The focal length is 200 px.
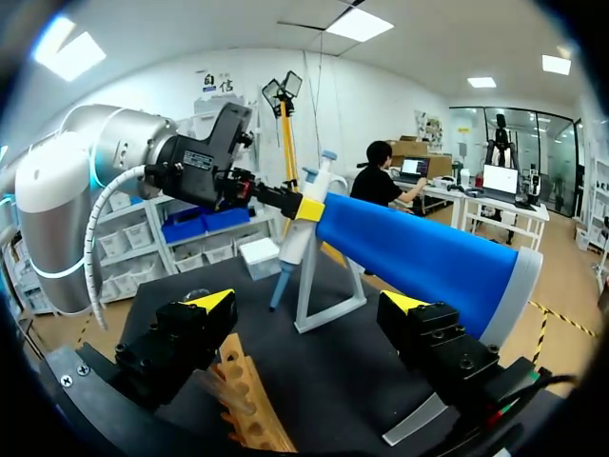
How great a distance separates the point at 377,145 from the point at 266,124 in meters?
1.37

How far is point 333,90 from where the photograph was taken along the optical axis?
241.9 centimetres

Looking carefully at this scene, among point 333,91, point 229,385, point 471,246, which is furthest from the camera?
point 333,91

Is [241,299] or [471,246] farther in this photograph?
[241,299]

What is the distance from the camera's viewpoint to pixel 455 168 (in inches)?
130.46

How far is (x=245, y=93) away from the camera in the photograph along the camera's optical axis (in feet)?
6.32

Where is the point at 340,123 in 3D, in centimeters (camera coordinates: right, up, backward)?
(44.9, 141.3, -259.7)

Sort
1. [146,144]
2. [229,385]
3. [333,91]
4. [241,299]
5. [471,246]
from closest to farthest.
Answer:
1. [471,246]
2. [146,144]
3. [229,385]
4. [241,299]
5. [333,91]

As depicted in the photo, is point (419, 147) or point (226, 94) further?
point (419, 147)

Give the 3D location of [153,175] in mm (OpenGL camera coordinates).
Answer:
(-153, 46, -151)

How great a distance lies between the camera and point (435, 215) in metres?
2.80

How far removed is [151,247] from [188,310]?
78.79 inches

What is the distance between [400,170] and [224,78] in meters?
2.30

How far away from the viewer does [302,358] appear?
0.985 ft

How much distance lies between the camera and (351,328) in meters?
0.35

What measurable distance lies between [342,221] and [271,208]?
186.9 cm

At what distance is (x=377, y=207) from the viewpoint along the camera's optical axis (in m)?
0.20

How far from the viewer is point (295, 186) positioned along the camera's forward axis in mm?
2009

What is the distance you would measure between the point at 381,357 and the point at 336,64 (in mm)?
3322

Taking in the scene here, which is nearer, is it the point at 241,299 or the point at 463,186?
the point at 241,299

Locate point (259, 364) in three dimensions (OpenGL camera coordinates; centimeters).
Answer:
(-9.0, -25.7, -29.1)

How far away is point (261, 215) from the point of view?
6.362ft

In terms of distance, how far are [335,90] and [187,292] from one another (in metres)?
2.95
